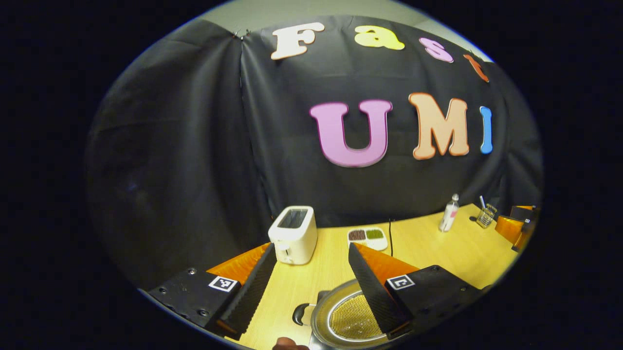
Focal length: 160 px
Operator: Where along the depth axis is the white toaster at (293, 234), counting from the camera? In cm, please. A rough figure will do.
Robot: 44 cm.
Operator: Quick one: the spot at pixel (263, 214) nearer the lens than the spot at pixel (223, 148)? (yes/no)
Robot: No.
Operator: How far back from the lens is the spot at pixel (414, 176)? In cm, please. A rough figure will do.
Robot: 57 cm.
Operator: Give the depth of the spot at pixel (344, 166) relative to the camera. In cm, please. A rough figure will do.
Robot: 62 cm.
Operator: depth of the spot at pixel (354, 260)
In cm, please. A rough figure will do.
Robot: 11 cm.
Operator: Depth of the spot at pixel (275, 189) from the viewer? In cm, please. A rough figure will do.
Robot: 71 cm.
